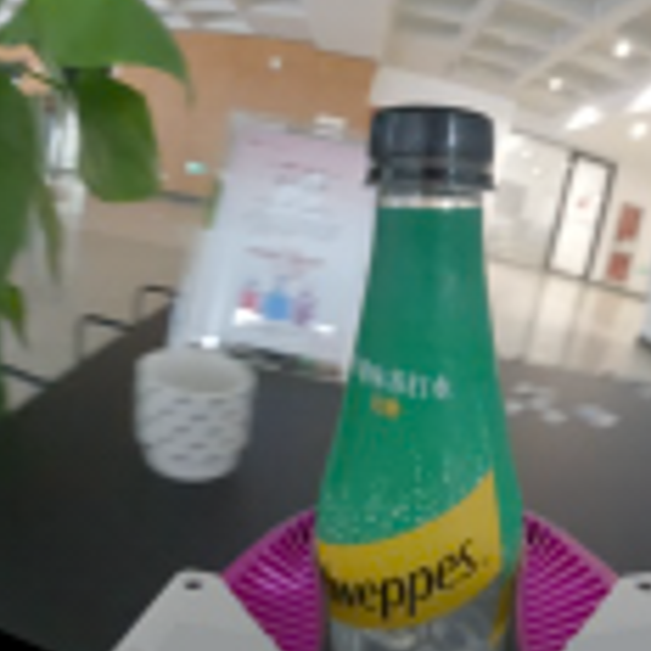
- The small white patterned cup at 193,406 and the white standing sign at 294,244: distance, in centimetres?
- Estimated: 33.6 cm.
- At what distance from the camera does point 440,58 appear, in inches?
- Point 440,58 sits about 240.9 in away.
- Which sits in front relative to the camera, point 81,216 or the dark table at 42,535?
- The dark table at 42,535 sits closer.
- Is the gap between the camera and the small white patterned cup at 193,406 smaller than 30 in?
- yes
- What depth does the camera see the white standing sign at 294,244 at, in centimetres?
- 62.5 cm from the camera.
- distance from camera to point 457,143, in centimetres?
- Close to 9.0 cm.
